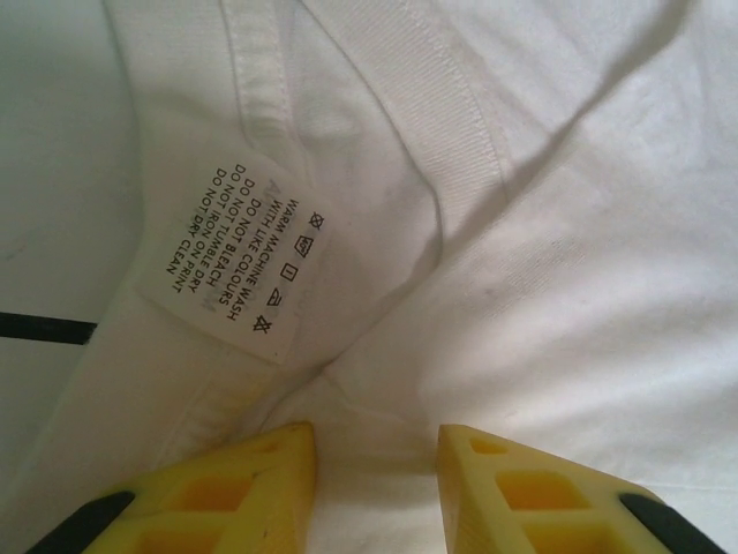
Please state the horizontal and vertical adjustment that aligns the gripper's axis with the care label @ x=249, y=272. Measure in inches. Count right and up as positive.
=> [-0.9, 1.4]
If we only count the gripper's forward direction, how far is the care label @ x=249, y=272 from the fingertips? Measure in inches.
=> 0.4
